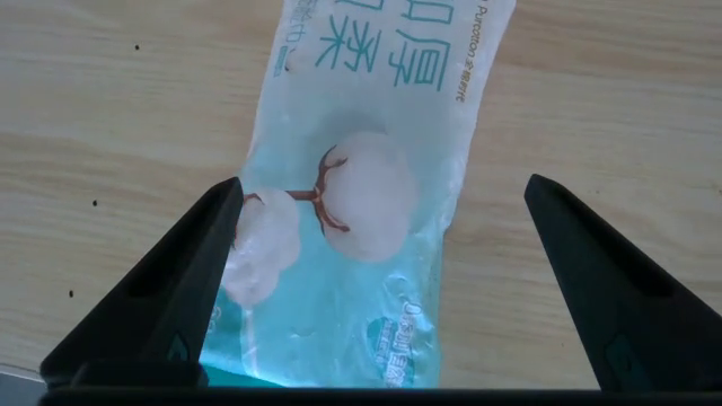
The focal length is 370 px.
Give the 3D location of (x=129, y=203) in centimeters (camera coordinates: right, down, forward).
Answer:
(-14.3, 0.1, 22.8)

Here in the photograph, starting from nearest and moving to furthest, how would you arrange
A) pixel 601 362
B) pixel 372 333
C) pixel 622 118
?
pixel 601 362 < pixel 372 333 < pixel 622 118

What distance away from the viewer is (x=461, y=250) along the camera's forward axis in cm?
20.8

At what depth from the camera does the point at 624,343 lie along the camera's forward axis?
0.260 ft

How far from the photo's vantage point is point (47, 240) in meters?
0.230

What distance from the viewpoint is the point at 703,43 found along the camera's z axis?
21.2 centimetres

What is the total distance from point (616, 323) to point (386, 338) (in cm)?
7.9

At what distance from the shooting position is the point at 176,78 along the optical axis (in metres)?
0.235

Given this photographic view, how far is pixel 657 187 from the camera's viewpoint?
204 millimetres

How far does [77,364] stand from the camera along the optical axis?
2.43 inches

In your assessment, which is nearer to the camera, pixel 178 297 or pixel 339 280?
pixel 178 297

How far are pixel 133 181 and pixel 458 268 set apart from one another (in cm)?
20.3

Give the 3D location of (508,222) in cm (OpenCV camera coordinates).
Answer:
(8.3, 1.2, 20.8)

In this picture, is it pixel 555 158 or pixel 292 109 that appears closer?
pixel 292 109

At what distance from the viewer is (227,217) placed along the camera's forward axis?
0.356 feet

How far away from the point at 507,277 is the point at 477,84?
0.353ft

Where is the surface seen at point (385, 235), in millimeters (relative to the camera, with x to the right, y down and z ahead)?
(10, 13, 146)

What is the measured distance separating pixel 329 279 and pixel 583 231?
0.087 metres

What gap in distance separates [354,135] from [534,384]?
161mm

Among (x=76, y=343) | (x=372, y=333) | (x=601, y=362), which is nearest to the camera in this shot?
(x=76, y=343)

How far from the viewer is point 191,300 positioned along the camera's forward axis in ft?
0.275

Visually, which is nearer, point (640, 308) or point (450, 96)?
point (640, 308)

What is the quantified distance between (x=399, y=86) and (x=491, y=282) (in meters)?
0.119
